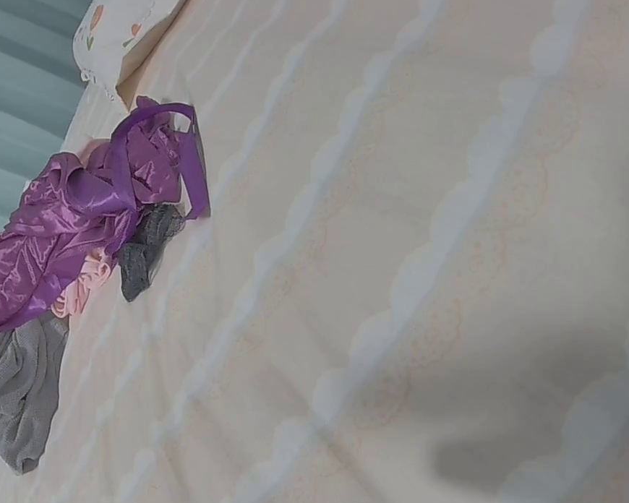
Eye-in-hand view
The photo places the point at (314, 60) at a depth of 0.243 metres.
In the depth comparison of the point at (293, 458) and the point at (285, 101), the closer one is the point at (293, 458).
The point at (345, 274) sits 0.172 metres from the camera.
The actual distance between the point at (293, 458) and the point at (163, 134) is close to 0.302 metres.
The photo places the point at (284, 428) at a depth of 0.157 metres.
Between the point at (470, 314) and the point at (163, 134), the one closer to the camera is the point at (470, 314).
Between the point at (284, 428) and the point at (345, 274), the distance is 0.073 metres.
